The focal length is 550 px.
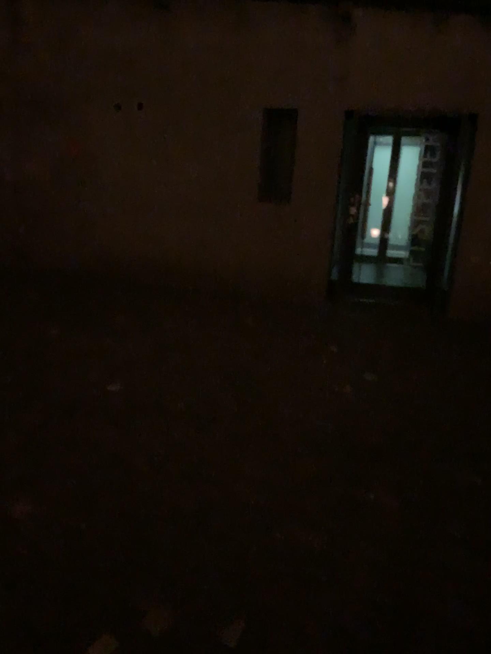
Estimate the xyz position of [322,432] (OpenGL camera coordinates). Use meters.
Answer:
(0.42, -0.61, -3.00)

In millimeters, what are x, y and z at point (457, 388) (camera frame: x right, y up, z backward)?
(1417, -456, -3652)

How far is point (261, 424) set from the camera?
10.0 ft

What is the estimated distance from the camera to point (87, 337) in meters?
4.23

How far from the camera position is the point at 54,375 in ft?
11.6

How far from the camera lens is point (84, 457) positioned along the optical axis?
265cm

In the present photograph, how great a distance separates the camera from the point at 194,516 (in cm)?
226

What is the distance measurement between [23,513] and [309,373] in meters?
2.11

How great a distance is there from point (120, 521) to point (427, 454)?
1556 millimetres

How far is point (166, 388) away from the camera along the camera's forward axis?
345cm

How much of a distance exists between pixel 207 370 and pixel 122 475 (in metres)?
1.33

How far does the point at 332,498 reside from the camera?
7.93 feet

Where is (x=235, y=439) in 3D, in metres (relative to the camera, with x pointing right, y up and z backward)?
(-0.05, -0.63, -2.88)

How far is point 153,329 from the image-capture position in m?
4.48

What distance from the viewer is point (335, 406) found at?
10.9ft
